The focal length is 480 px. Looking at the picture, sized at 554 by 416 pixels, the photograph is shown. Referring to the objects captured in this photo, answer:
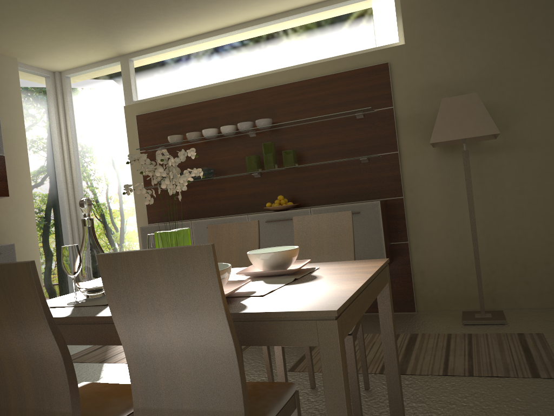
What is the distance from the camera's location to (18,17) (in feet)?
13.9

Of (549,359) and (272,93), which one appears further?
(272,93)

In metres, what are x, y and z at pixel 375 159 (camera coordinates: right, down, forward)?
(0.90, -0.44, 4.37)

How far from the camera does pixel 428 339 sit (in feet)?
11.4

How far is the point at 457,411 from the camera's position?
234 centimetres

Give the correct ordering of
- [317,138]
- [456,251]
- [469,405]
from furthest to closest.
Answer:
1. [317,138]
2. [456,251]
3. [469,405]

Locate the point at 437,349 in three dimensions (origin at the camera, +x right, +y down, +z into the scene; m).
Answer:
(1.09, 0.96, 3.27)

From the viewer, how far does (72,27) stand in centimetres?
457

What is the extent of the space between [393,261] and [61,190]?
3.96m

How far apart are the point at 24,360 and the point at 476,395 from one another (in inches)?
84.1

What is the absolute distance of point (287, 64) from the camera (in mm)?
4802

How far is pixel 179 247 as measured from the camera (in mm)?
1246

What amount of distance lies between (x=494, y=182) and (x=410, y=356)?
1771mm

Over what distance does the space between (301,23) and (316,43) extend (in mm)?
266

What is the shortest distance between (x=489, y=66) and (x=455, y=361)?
2.47m

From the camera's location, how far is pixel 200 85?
5.17m

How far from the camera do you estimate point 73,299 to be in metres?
2.03

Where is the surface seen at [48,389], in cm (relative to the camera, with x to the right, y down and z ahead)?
(-70, 55, 146)

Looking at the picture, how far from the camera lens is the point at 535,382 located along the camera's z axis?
8.44 ft

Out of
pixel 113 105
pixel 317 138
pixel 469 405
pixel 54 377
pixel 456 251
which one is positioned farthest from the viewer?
pixel 113 105

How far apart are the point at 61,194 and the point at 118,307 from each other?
491 centimetres

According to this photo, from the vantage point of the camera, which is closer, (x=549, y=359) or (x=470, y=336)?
(x=549, y=359)

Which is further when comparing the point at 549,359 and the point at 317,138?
the point at 317,138
